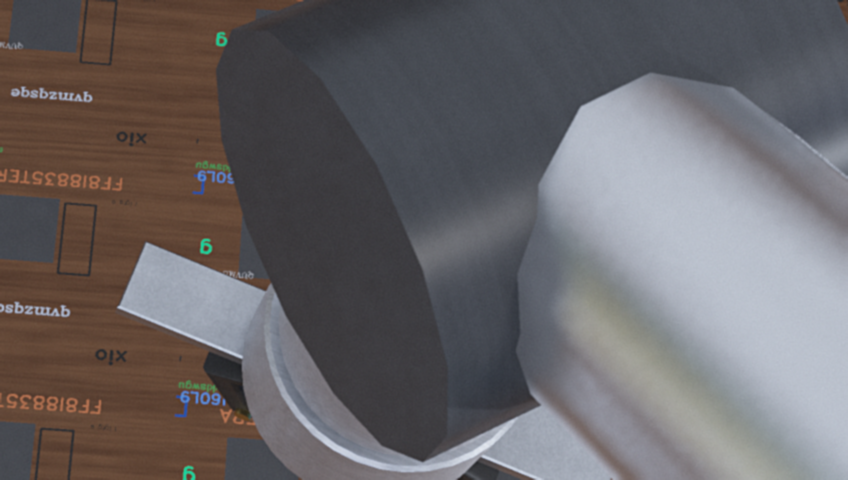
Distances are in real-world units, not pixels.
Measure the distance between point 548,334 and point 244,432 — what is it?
5.540 ft

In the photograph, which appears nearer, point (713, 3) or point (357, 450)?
point (713, 3)

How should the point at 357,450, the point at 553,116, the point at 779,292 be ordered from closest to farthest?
the point at 779,292 → the point at 553,116 → the point at 357,450

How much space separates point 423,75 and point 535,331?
50 mm

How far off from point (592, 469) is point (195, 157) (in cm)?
160.6

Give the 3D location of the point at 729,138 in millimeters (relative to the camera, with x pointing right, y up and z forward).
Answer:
(54, 18, 480)

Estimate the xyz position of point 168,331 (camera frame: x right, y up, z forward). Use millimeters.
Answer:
(-65, -23, 691)

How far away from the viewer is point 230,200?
2267mm

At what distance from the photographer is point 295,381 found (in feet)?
2.115

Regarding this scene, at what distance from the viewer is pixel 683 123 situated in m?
0.484

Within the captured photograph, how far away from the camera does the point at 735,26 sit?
19.79 inches

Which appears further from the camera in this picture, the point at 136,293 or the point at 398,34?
the point at 136,293

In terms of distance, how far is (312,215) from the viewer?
20.42 inches

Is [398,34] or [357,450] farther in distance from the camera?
[357,450]

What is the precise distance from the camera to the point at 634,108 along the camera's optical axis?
48.9 cm

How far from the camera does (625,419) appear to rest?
467mm

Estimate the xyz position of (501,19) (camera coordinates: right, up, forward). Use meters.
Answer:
(0.014, 0.040, 0.496)

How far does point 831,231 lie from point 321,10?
0.106 meters

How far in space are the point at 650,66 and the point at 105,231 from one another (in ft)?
5.802

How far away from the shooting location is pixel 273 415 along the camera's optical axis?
26.17 inches

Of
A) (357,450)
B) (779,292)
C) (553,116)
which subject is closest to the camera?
(779,292)

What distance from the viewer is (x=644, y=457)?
1.525 feet

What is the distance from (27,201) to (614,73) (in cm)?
178.8
